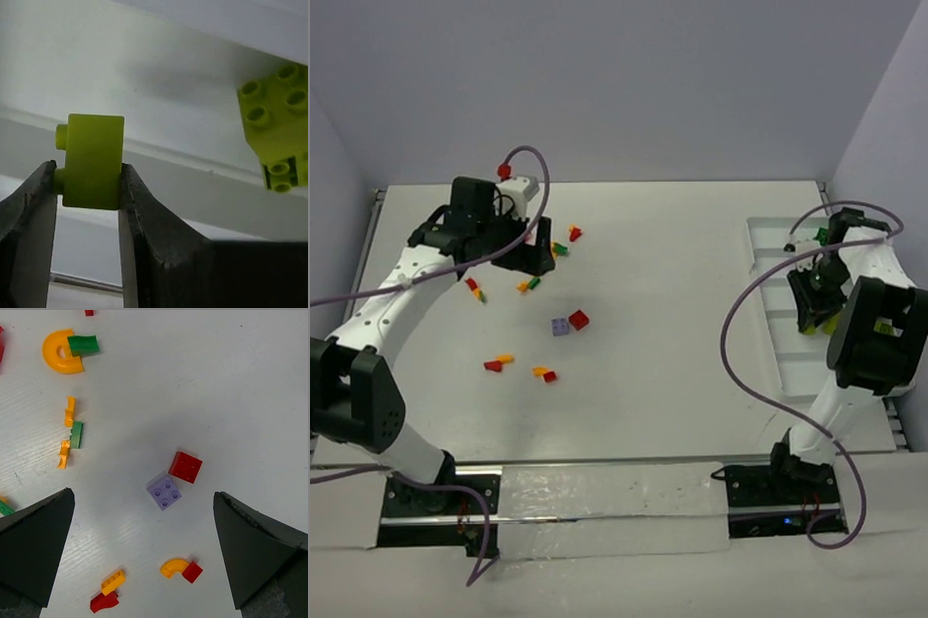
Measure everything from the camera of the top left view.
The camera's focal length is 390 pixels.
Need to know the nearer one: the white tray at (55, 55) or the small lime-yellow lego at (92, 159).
The small lime-yellow lego.
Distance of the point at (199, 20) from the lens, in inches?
5.0 in.
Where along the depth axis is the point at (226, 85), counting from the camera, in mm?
181 mm.
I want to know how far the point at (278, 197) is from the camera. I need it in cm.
23.9 cm.
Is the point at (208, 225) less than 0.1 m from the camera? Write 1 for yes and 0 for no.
0
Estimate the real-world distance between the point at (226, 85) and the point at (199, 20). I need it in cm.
6.0 cm.
